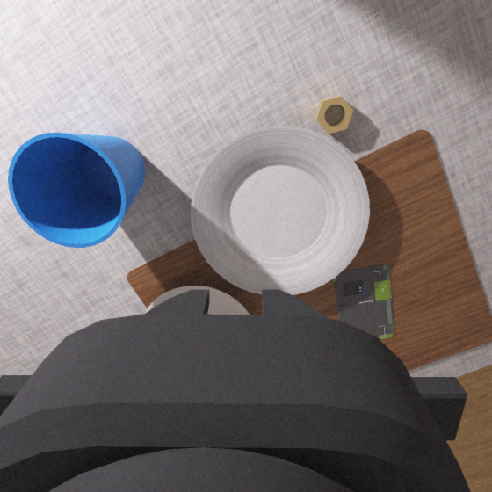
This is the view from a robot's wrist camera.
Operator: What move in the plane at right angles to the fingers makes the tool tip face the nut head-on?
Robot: Jog 7.9 centimeters to the right and 4.1 centimeters up.
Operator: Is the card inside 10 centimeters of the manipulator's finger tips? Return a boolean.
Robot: false
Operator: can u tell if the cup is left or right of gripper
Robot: From what I can see, left.
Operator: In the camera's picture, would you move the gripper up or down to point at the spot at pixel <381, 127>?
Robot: Move the hand up.
